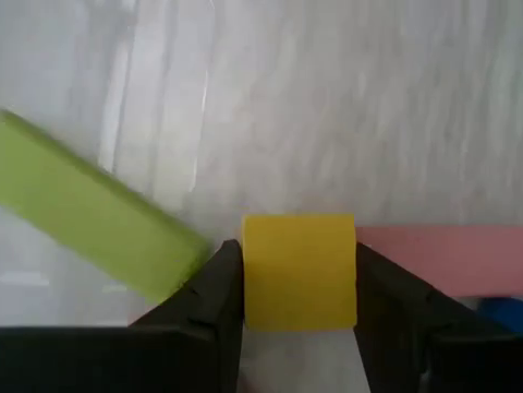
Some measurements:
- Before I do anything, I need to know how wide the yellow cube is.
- Around 29 millimeters across.
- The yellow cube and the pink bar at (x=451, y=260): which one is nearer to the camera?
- The yellow cube is closer.
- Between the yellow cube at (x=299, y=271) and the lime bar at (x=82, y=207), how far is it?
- It comes to 67 millimeters.
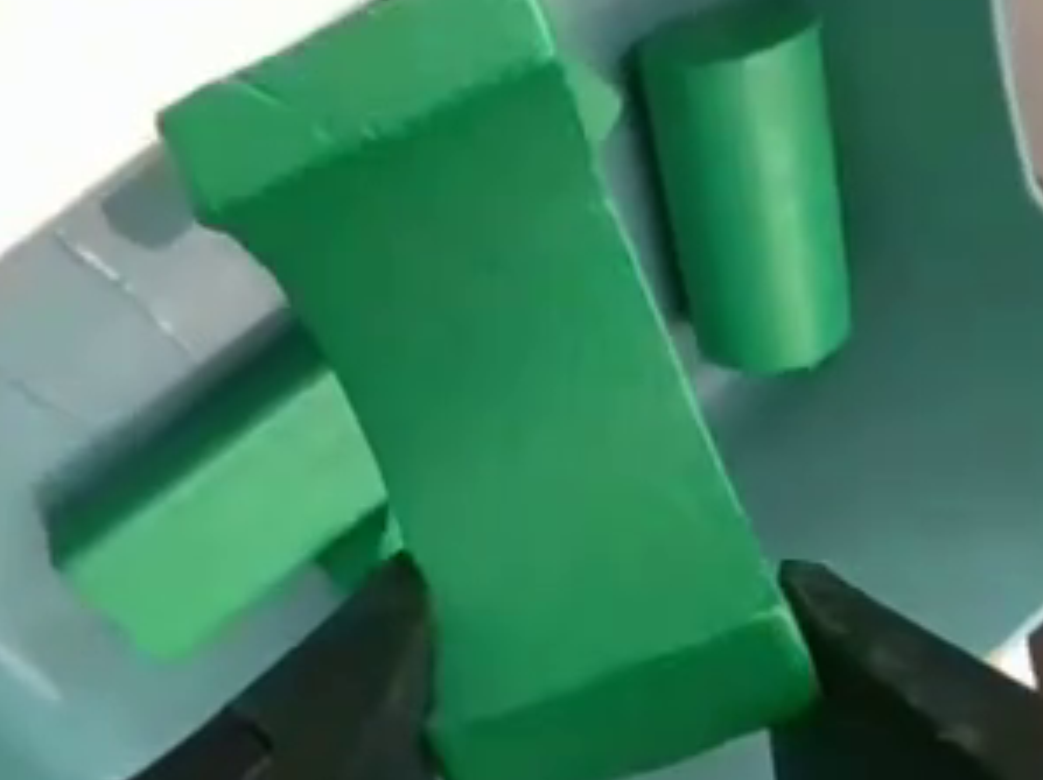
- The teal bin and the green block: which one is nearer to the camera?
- The green block is closer.
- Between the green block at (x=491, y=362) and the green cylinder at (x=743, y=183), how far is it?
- It comes to 126 millimeters.
